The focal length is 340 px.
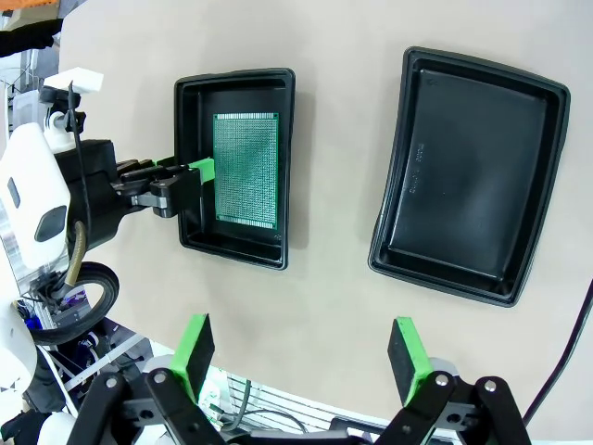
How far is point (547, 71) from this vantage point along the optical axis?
0.20 metres

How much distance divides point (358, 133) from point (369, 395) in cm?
29.9

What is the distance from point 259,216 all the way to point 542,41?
329 mm

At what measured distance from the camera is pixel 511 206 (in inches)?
9.59

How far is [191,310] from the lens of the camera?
1.466 ft

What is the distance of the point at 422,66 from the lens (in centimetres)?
23.2

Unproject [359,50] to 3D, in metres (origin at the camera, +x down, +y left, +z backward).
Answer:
(-0.161, -0.057, -0.261)

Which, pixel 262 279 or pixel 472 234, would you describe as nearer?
pixel 472 234

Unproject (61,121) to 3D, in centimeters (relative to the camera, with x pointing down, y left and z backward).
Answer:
(-8.9, 19.1, -21.2)

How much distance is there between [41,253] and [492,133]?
0.34m

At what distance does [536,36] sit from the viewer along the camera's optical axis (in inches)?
7.53

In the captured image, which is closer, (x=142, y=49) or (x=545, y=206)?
(x=545, y=206)

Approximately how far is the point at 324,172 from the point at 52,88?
253 mm

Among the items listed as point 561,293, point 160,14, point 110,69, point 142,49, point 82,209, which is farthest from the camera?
point 110,69

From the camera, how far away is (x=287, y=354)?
395mm

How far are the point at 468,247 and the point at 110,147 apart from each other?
31.7 centimetres

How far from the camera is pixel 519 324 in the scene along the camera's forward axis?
26.6 cm

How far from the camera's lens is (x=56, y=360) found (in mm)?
1489

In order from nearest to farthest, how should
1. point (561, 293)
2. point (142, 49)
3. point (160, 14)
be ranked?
1. point (561, 293)
2. point (160, 14)
3. point (142, 49)

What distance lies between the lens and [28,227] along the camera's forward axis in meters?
0.15

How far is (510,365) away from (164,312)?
47.6 cm

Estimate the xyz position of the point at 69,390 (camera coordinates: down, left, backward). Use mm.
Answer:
(900, 1283, -1406)
